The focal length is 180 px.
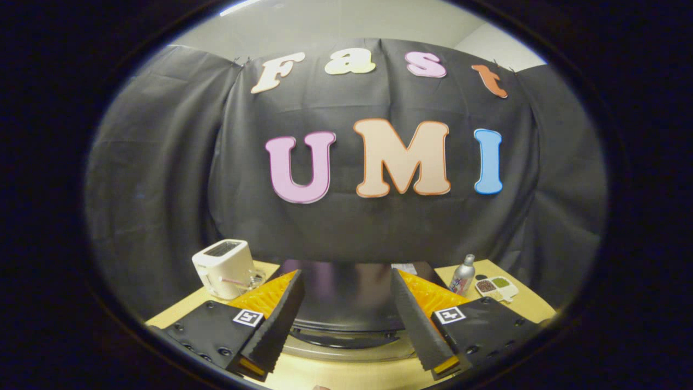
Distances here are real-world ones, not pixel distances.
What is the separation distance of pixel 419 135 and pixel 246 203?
2.491 ft

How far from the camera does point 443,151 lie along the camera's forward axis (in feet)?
1.887

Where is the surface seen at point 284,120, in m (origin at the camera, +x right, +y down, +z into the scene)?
(-0.253, -0.348, 0.639)

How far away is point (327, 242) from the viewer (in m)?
0.659

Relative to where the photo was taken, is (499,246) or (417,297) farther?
(499,246)

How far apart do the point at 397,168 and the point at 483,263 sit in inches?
24.19

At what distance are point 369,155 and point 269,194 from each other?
427mm

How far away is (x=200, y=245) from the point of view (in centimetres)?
58.7

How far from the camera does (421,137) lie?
0.578 meters

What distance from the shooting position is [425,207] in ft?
1.985

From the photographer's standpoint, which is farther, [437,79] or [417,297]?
[437,79]

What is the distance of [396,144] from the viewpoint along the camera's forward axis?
59.1 cm

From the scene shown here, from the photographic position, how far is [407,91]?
1.862 ft

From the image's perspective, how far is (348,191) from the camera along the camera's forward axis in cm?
63.1

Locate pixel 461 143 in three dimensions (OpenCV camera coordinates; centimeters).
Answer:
(44.5, -23.5, 56.6)

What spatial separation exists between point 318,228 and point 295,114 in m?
0.530

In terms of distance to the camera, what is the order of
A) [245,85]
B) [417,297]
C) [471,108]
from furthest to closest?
[245,85] > [471,108] > [417,297]
